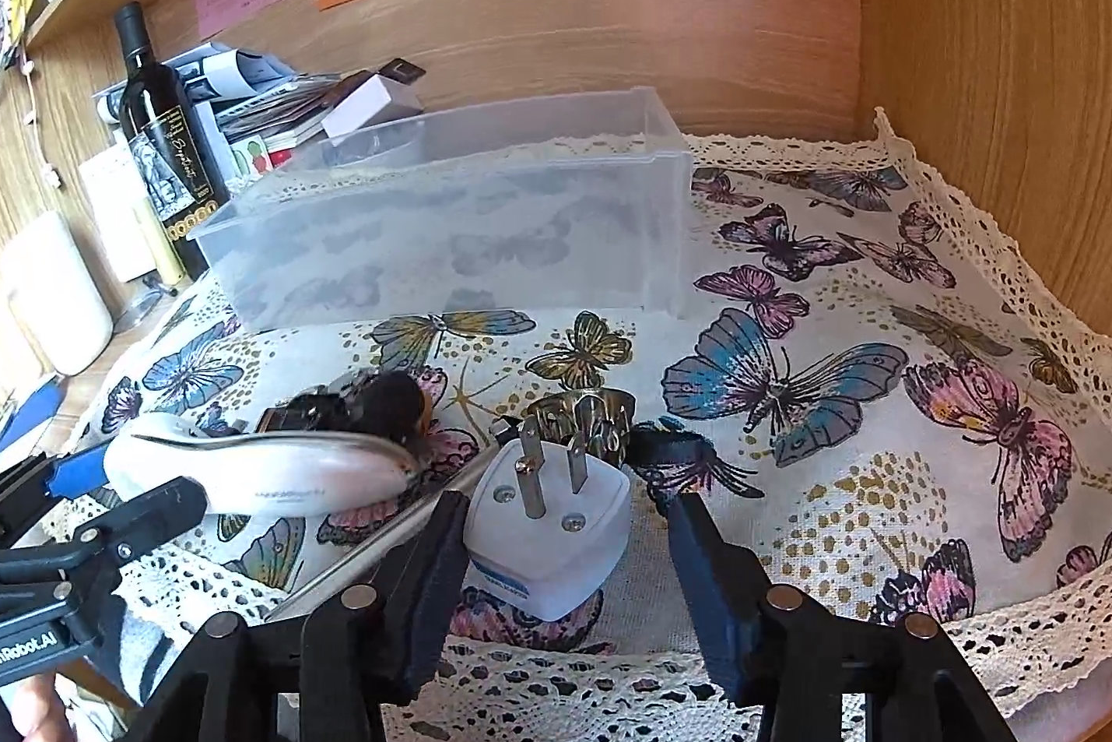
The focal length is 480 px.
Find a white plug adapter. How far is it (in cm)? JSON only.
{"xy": [543, 566], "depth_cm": 9.7}
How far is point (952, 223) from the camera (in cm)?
22.4
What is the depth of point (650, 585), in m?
0.12
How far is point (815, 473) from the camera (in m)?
0.12
